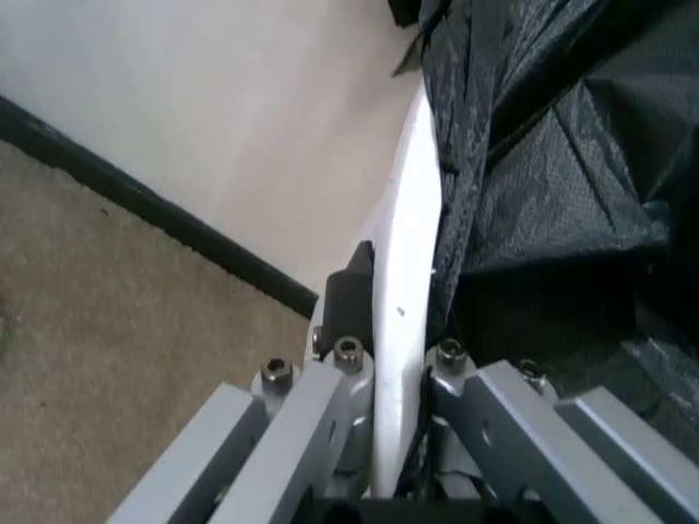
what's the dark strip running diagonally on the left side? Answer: a baseboard
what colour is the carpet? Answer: brown / tan
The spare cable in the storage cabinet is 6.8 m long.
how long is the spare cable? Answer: 6.8 m
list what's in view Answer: gripper fingers, white curved edge, black plastic, wall, baseboard, carpet
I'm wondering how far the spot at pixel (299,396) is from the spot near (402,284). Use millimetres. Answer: 32
